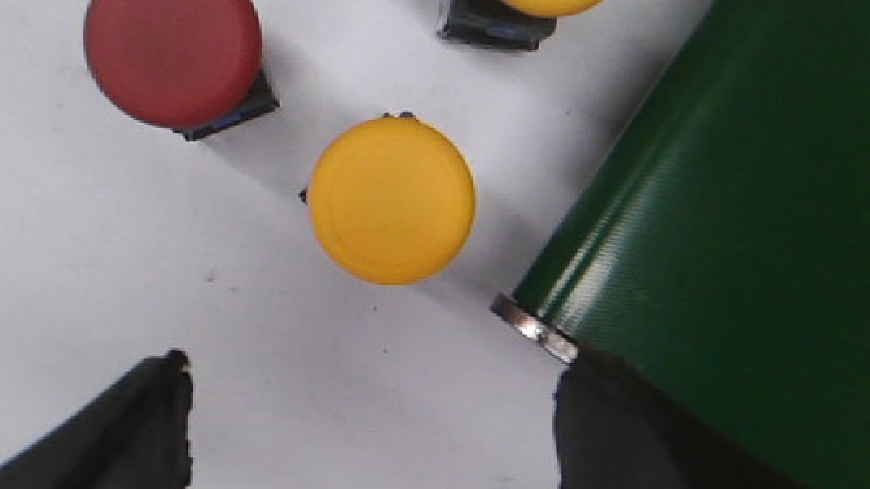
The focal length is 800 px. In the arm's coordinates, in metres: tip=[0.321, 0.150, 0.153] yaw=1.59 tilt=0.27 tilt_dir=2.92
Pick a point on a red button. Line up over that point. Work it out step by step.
Red button: at (174, 34)
Going straight down, the gripper lands at: (337, 289)
Gap right in the image ≈ -0.041 m
Gap up in the image ≈ 0.068 m
Image right, in the arm's axes = (cos(yaw), sin(yaw)) = (cos(1.59), sin(1.59)) = (-0.019, 1.000)
Image up, in the arm's axes = (-sin(yaw), cos(yaw)) = (-1.000, -0.019)
Move = gap right · image right + gap up · image up = -0.041 · (-0.019, 1.000) + 0.068 · (-1.000, -0.019) = (-0.067, -0.042) m
Target = tip + move = (0.321, 0.150) + (-0.067, -0.042) = (0.254, 0.108) m
Distance to move = √((-0.067)² + (-0.042)²) = 0.079 m
Lined up before the move (within 0.02 m)? 0.079 ≥ 0.02, so no
